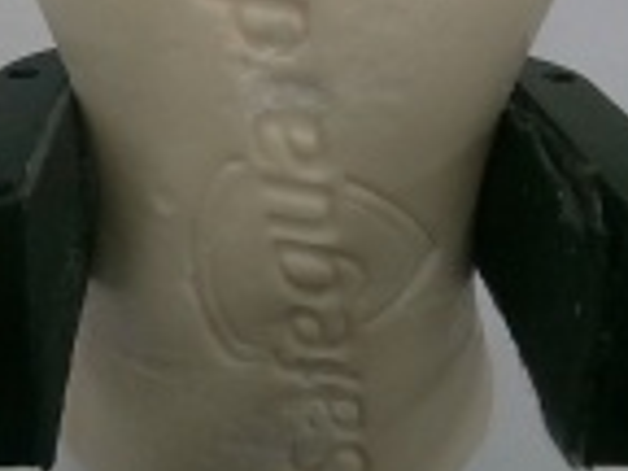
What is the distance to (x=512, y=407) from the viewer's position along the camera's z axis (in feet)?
0.563

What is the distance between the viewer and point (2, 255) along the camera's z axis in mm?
72

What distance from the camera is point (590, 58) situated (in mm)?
177

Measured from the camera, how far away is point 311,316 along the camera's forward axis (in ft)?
0.307

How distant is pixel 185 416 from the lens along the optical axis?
98mm

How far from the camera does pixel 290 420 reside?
9.9 cm

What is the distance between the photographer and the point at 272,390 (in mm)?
97
